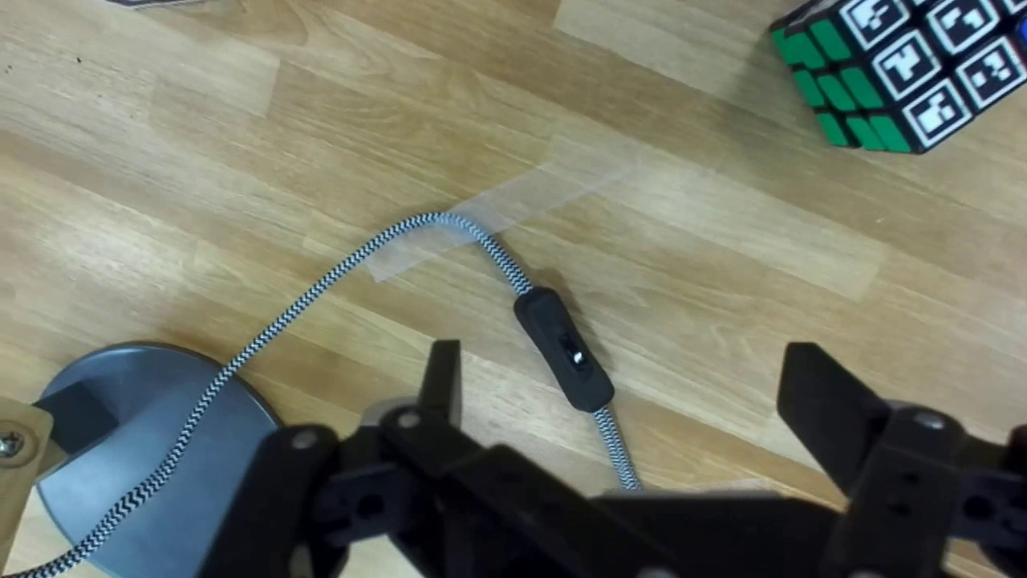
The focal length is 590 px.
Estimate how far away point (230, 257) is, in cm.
26.8
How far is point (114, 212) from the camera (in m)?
0.268
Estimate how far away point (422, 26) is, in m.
0.236
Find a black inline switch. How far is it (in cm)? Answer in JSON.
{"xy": [540, 310], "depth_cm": 24.5}
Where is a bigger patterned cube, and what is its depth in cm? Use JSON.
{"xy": [903, 65], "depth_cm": 17.5}
